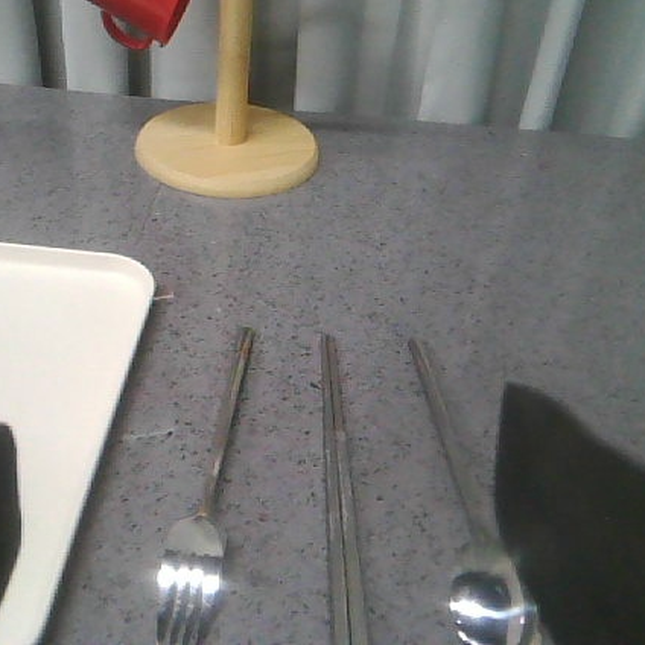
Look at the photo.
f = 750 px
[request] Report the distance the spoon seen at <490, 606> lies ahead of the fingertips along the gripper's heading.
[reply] roughly 13.8 cm
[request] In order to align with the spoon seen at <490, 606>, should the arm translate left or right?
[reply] right
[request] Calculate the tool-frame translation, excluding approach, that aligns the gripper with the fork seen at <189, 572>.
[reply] left by 2.8 cm, down by 15.3 cm
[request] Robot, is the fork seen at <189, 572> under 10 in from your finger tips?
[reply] yes
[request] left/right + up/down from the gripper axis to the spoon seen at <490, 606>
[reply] right by 9.3 cm, down by 16.4 cm
